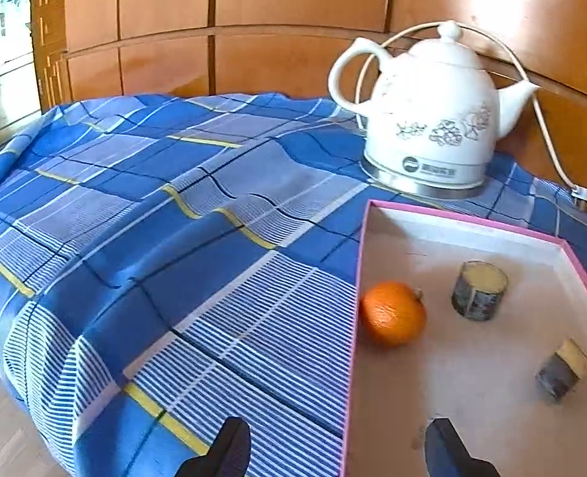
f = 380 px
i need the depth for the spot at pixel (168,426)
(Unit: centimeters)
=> approx. 16.9 cm
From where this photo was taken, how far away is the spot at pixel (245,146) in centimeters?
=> approx. 42.4 cm
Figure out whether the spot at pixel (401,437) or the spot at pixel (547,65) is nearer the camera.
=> the spot at pixel (401,437)
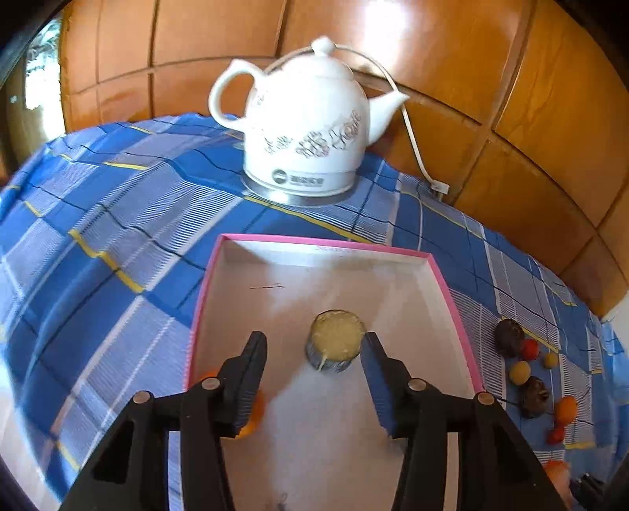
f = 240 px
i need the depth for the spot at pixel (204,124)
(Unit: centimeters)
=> approx. 41.2 cm
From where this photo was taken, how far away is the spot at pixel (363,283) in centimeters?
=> approx. 20.8 cm
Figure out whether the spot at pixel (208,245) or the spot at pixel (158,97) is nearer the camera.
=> the spot at pixel (208,245)
